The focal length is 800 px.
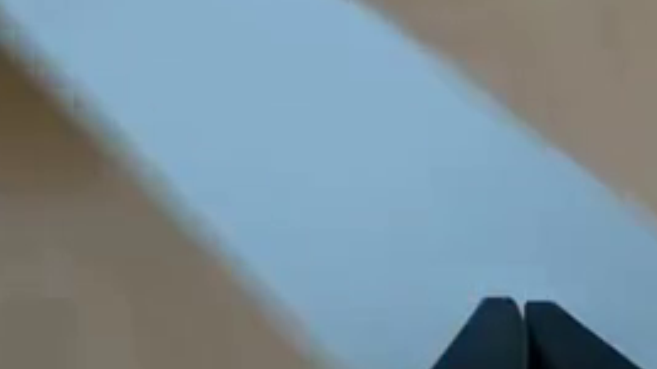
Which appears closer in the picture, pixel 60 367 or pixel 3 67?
pixel 60 367

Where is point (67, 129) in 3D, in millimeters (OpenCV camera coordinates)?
(-72, -15, 235)

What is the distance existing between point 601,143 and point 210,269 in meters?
0.099

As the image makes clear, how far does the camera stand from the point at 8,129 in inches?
9.54

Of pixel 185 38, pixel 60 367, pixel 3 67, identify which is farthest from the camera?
pixel 3 67

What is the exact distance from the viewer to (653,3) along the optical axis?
0.191m

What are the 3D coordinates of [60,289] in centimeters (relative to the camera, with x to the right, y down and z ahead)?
(-6.8, 2.7, 21.5)

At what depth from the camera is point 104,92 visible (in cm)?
17.2

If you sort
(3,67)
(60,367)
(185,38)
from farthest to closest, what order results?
(3,67)
(60,367)
(185,38)

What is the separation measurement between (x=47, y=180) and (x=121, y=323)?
0.050 m

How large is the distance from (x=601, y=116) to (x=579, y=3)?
3.2cm

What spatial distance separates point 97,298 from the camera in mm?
210

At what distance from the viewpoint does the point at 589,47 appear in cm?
19.2

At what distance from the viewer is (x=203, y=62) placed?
16.6cm

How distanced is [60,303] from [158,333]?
0.030 meters

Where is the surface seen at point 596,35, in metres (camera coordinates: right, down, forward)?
(0.066, -0.037, 0.192)

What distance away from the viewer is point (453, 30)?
206 mm

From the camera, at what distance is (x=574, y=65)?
0.628ft

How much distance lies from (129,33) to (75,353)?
0.270 ft

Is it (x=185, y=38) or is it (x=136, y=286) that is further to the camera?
(x=136, y=286)

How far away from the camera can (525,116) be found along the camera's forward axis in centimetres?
19.0
